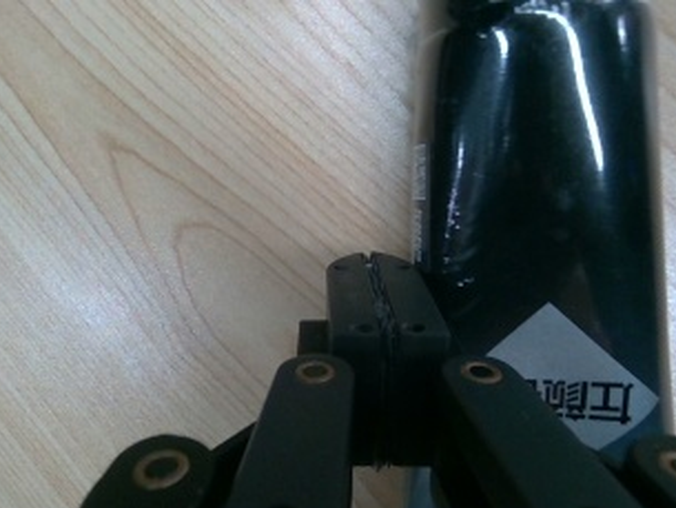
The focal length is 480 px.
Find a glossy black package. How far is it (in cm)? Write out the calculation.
Pixel: (537, 245)
Opposite edges: (414, 233), (658, 225)
Size in pixels = sqrt((658 - 414)^2 + (233 - 225)^2) = 244 px
True size ≈ 4.0 cm
Distance from the camera = focal length * true size / size in pixels = 480 * 4.0 / 244 = 7.9 cm
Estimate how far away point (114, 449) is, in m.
0.128
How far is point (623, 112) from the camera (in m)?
0.085
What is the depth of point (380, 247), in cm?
11.6
